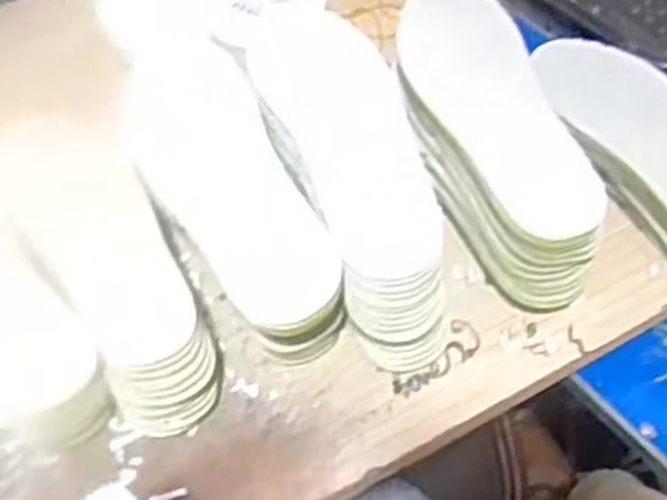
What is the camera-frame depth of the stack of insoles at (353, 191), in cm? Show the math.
Opposite edges: (296, 12), (435, 362)
Real size parallel to the image plane ≈ 27.3 cm
Size in pixels = sqrt((435 - 296)^2 + (362 - 12)^2) = 377 px
Focal length ≈ 910 px
Depth = focal length * real size / size in pixels = 910 * 27.3 / 377 = 65.9 cm
